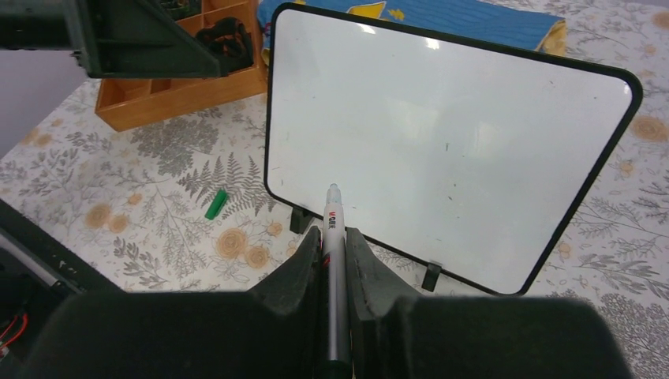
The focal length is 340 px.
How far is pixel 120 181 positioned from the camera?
0.502 metres

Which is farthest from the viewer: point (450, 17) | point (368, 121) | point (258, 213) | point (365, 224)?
point (450, 17)

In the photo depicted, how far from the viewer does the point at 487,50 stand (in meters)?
0.248

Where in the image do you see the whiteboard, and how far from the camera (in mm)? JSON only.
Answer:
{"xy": [442, 150], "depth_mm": 294}

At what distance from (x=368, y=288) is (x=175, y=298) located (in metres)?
0.053

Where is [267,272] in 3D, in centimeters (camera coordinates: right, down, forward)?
(-8.2, 9.2, 40.0)

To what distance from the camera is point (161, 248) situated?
43.7 centimetres

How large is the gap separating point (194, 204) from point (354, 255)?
40.8cm

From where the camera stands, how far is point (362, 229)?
369mm

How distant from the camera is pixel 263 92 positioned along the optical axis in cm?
53.7

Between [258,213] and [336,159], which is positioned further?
[258,213]

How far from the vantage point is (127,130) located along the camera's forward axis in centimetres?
54.9

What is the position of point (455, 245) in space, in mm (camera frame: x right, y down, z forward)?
(112, 50, 324)

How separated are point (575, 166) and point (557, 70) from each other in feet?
0.236

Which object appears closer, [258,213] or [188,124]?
[258,213]

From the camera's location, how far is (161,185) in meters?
0.485

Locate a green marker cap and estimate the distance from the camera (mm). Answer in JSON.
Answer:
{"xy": [215, 204], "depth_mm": 445}

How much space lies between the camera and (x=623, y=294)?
1.085 feet

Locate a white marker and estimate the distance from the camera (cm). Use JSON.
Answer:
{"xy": [333, 225], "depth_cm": 14.2}

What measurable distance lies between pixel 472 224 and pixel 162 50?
0.952 feet
